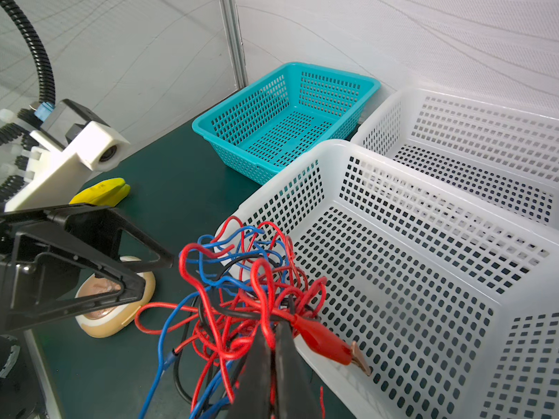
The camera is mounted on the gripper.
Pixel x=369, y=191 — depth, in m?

0.385 m

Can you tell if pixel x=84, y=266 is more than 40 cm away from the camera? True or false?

False

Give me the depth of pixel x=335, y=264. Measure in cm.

37.3 cm

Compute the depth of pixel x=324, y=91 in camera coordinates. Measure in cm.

60.3 cm

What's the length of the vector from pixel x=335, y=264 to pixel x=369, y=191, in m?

0.123 m

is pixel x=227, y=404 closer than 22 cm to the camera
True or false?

True

